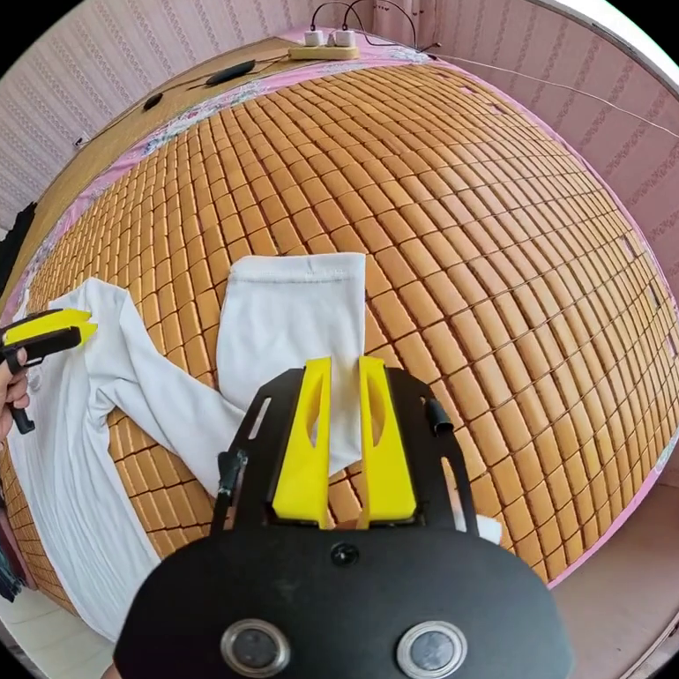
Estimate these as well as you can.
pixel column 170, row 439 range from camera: 0.188 m
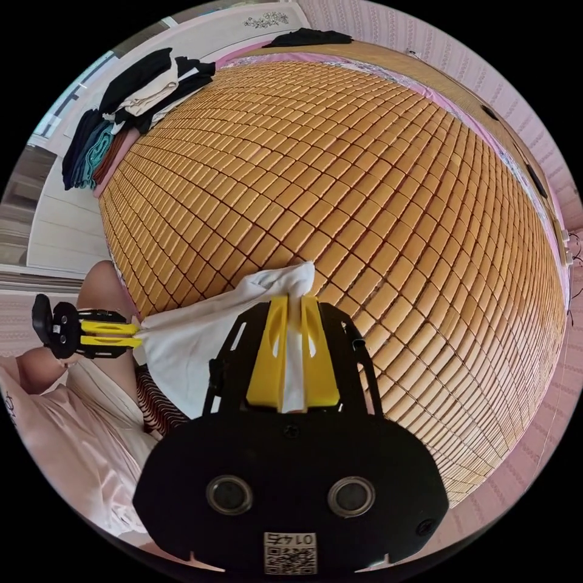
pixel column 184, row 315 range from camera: 0.177 m
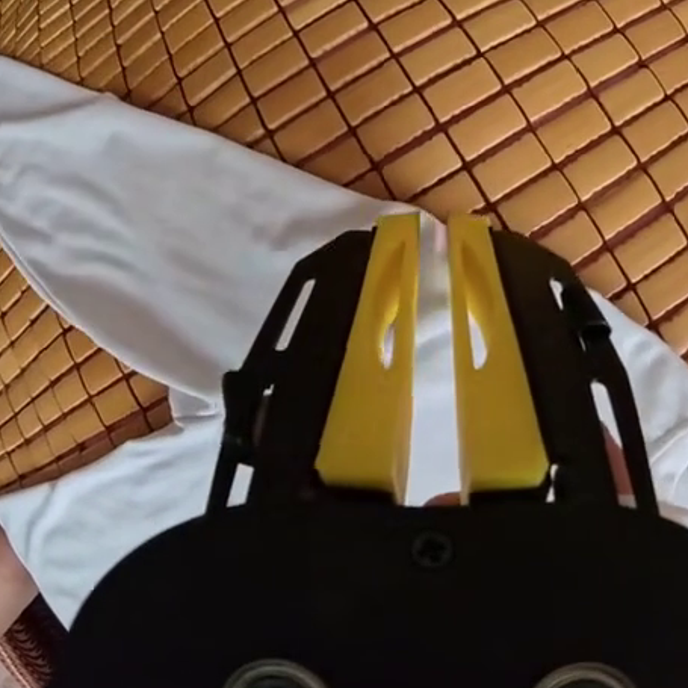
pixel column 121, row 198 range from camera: 0.229 m
